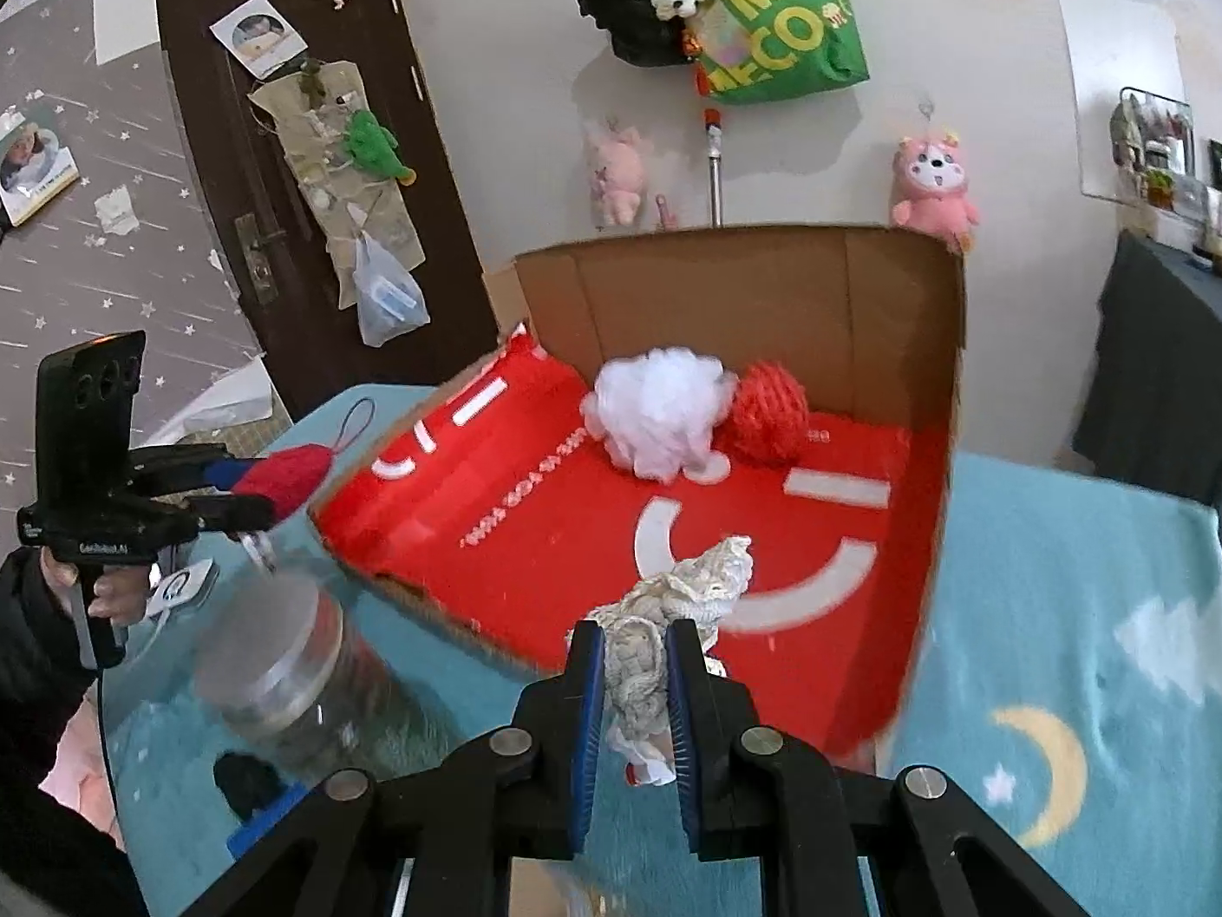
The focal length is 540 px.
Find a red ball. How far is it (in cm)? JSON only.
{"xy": [767, 422], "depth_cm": 30.9}
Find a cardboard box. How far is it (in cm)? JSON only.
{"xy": [863, 309], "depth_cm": 30.1}
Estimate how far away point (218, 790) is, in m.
0.217
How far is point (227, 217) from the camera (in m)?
0.935
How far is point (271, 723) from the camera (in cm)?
11.6
